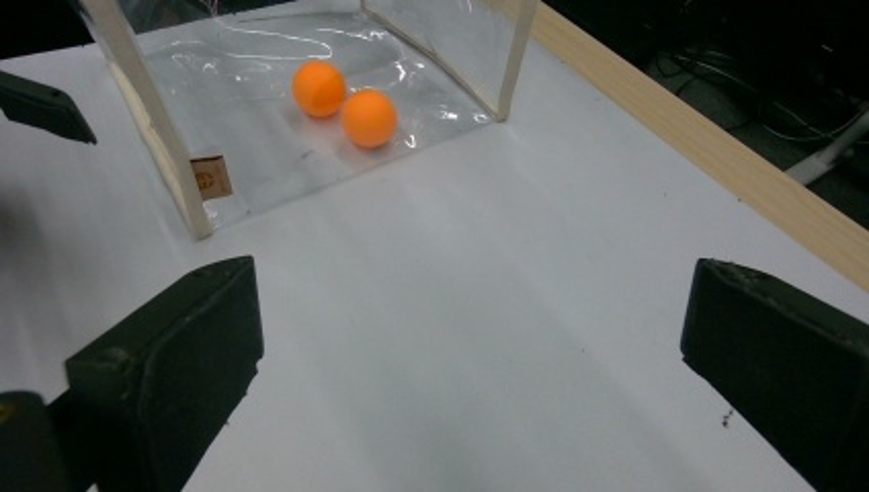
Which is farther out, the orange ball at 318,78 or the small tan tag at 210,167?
The more distant is the orange ball.
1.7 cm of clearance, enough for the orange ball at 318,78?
no
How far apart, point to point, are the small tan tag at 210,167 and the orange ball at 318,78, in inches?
Somewhere around 4.8 in.
